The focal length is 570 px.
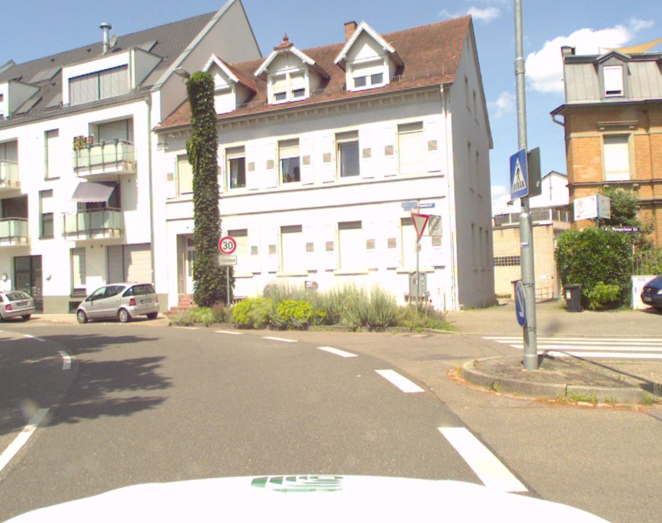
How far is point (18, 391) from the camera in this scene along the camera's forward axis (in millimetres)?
7315

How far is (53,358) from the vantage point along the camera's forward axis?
1057 cm

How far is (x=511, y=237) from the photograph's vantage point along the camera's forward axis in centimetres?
4503

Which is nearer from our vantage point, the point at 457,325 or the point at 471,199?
the point at 457,325

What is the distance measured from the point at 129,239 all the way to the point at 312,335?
15.9 meters

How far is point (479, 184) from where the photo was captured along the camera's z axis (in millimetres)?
28554

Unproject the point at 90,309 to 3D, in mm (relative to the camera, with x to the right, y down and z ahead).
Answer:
(-10007, 1981, 22932)

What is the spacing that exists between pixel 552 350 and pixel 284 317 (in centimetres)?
799

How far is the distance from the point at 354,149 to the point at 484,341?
1676 centimetres

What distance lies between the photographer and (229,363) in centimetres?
925

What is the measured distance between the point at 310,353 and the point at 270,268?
14.0 metres

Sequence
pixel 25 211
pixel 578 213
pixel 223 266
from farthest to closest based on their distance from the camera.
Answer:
pixel 25 211 → pixel 578 213 → pixel 223 266

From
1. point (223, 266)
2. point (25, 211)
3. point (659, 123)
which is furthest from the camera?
point (25, 211)

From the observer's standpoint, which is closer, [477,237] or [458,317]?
[458,317]

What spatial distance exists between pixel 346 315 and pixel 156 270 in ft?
43.7

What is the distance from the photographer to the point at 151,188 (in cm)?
2612

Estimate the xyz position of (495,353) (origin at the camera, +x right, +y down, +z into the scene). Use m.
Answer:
(2.72, 1.52, 9.82)

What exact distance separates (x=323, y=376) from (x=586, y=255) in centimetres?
1495

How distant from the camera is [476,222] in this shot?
87.5 feet

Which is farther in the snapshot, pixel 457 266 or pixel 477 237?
pixel 477 237

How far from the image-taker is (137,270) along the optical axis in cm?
2672

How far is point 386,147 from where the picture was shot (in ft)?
73.7

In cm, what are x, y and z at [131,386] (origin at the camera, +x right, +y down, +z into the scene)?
(-272, 167, 755)
